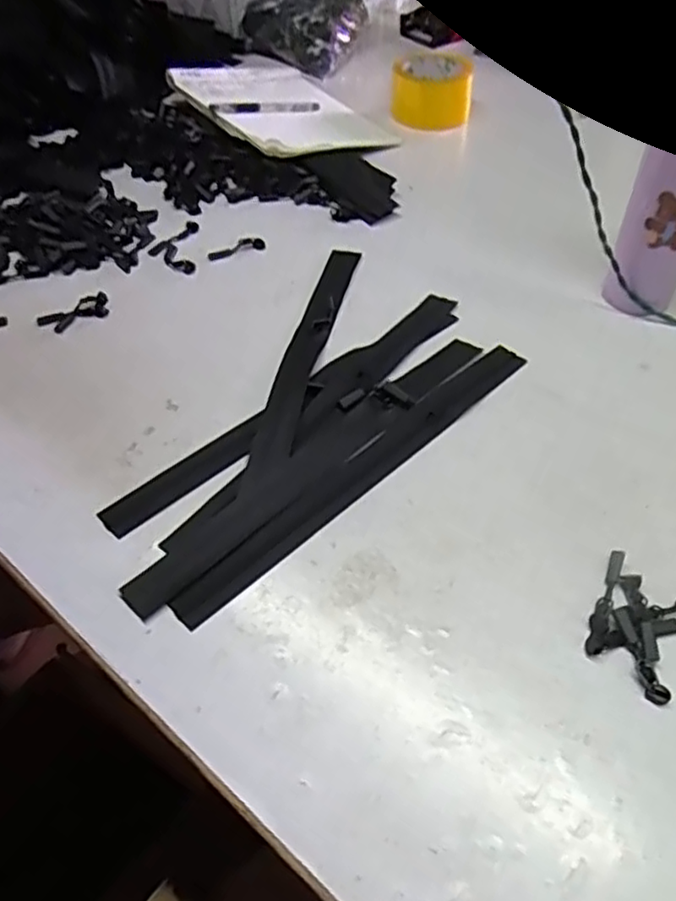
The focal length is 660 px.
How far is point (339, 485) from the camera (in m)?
0.502
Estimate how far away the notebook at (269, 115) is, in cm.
86.3
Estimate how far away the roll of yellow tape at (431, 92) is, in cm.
86.8
